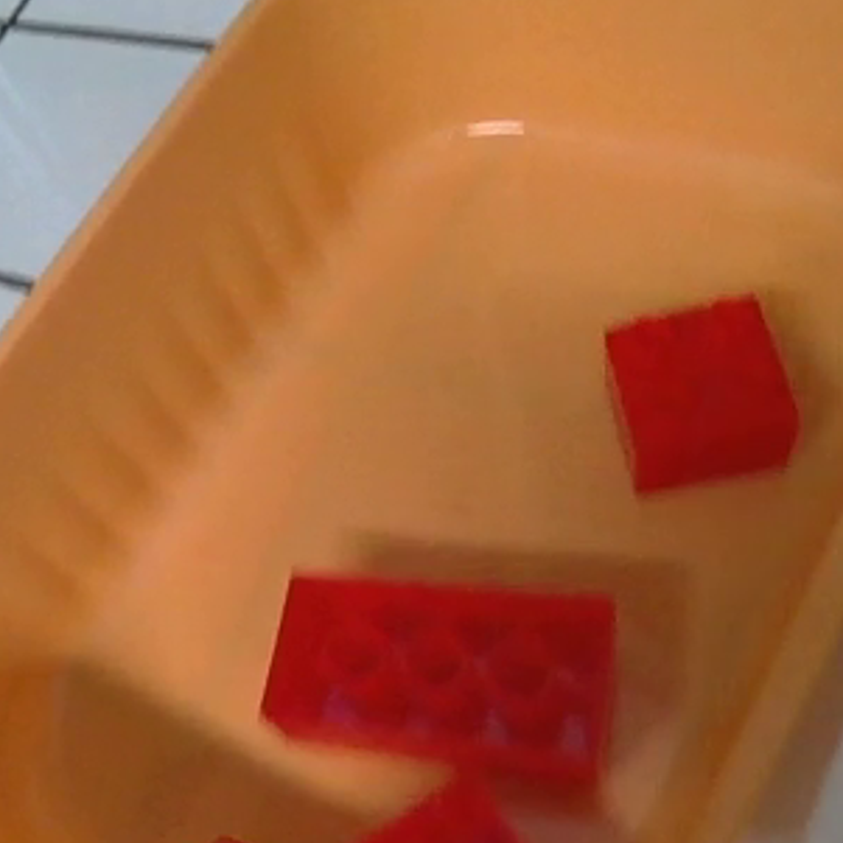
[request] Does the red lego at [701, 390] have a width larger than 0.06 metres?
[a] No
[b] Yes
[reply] [a]
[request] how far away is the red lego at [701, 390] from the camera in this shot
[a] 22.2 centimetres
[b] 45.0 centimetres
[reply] [a]
